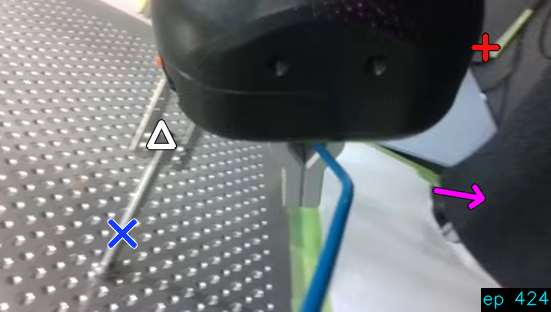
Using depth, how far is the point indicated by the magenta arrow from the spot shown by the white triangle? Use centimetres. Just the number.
61.4

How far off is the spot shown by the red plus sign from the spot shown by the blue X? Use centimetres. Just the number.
109.1

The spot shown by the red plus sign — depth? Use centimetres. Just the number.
112.7

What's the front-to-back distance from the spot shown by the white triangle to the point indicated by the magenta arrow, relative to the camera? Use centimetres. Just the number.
46.5

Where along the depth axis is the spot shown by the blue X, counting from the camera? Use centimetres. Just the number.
28.8

